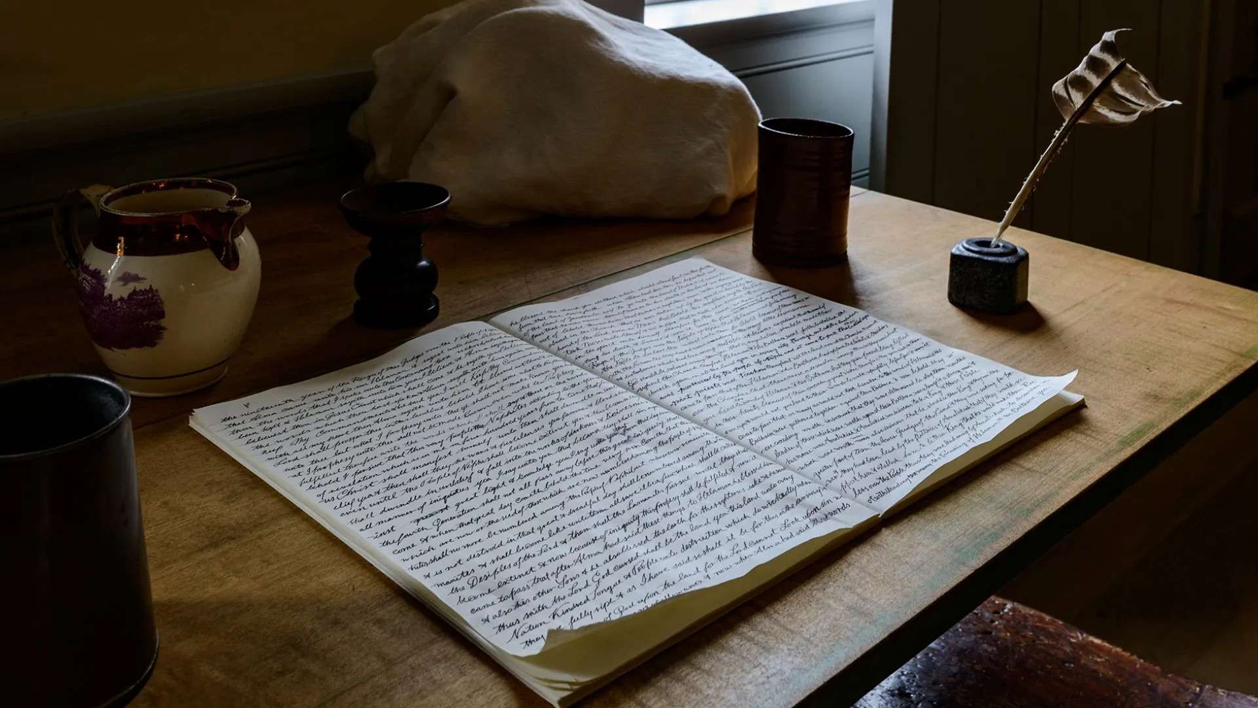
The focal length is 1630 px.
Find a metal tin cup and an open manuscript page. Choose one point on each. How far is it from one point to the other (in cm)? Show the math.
Metal tin cup: at (802, 193), depth: about 123.2 cm
Open manuscript page: at (519, 484), depth: about 94.0 cm
Offset across the image: about 27.6 cm
Depth offset = 123.2 - 94.0 = 29.2 cm
Straight-line distance = sqrt(offset across the image^2 + depth offset^2) = sqrt(27.6^2 + 29.2^2) = 40.2 cm
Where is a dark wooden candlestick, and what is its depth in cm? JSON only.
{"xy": [395, 252], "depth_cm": 114.3}
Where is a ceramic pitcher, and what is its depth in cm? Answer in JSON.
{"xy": [164, 278], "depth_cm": 101.3}
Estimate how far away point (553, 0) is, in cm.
138.8
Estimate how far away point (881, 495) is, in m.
0.928
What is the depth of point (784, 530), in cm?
89.9
